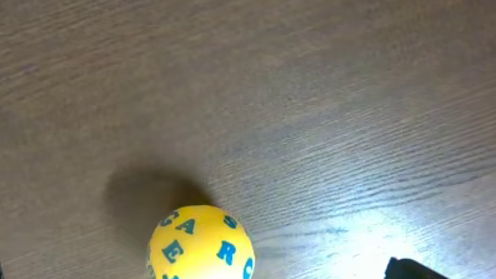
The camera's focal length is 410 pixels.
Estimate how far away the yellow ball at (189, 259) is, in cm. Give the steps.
Actual span ≈ 6.3 cm
Opposite edges: (148, 259), (254, 259)
Span in the image = 254 - 148 = 106 px
Distance = focal length × actual span / span in the image = 410 × 6.3 / 106 = 24.4 cm
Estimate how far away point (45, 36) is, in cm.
25.8
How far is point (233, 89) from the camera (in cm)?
27.5
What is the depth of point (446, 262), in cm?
31.2
